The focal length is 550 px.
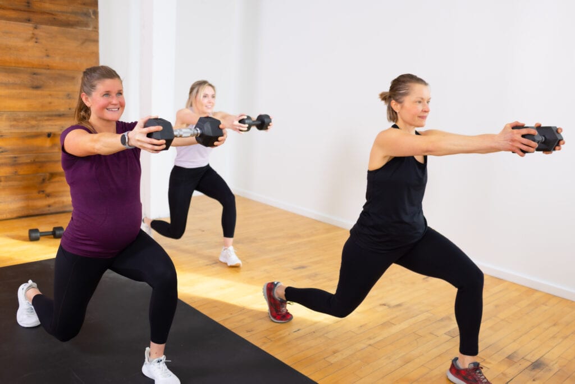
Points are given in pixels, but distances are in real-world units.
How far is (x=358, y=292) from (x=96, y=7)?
135 inches

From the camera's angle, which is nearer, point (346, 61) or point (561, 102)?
point (561, 102)

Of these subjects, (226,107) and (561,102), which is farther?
(226,107)

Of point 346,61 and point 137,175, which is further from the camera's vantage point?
point 346,61

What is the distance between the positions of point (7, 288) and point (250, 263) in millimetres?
1426

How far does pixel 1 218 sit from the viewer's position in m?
4.29

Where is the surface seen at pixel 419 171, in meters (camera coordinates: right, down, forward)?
(0.52, -0.08, 2.13)

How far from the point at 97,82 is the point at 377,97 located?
268 cm

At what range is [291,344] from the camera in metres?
2.51

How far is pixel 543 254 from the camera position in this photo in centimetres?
338

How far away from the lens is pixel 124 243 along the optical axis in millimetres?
2004

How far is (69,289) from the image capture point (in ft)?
6.49

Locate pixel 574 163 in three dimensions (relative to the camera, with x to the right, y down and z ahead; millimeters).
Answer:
(1678, -164, 3197)

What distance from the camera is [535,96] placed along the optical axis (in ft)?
11.0

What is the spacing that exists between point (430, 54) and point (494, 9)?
521 mm

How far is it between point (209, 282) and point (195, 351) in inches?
34.3

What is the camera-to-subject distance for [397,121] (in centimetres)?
225

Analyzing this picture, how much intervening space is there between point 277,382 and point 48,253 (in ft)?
6.76

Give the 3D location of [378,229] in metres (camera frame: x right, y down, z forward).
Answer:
(0.36, 0.14, 2.13)

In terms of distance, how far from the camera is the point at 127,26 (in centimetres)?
478

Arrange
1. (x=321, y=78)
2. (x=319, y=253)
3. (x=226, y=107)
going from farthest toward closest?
1. (x=226, y=107)
2. (x=321, y=78)
3. (x=319, y=253)

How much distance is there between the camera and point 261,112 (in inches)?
211

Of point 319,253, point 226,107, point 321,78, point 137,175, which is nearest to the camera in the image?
point 137,175
